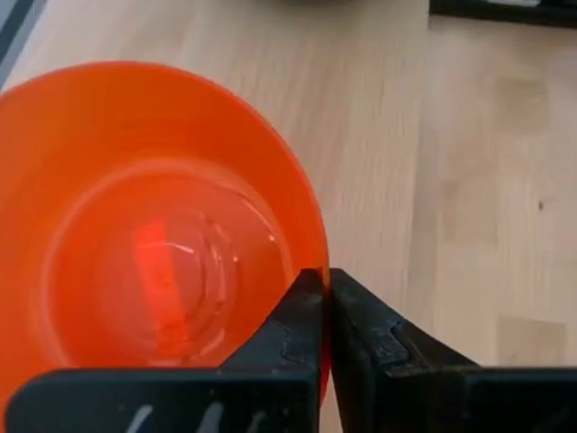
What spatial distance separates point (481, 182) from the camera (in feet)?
1.066

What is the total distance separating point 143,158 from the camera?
0.142 meters

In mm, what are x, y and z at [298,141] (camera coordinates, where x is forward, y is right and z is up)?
(167, 4, 32)

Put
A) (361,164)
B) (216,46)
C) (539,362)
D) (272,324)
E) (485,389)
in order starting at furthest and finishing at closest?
(539,362), (216,46), (361,164), (272,324), (485,389)

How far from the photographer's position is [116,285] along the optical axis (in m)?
0.139

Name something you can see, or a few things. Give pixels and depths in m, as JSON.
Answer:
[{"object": "orange bowl", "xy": [124, 229], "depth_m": 0.141}]

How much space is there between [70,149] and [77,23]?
0.091m

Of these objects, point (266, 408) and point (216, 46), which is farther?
point (216, 46)

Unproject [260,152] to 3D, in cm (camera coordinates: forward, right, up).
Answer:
(12.6, -0.9, 2.1)

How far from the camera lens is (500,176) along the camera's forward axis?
1.070 ft

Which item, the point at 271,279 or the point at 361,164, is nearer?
the point at 271,279

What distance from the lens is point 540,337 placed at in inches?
10.89

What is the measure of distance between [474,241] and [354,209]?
0.636 feet

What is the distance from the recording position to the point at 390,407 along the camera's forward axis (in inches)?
2.28

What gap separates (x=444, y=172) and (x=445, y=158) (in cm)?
1.4

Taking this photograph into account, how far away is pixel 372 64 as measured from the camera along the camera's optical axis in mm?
178

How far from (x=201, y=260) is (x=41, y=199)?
0.062 metres

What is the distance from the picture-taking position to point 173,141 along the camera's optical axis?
0.137 m
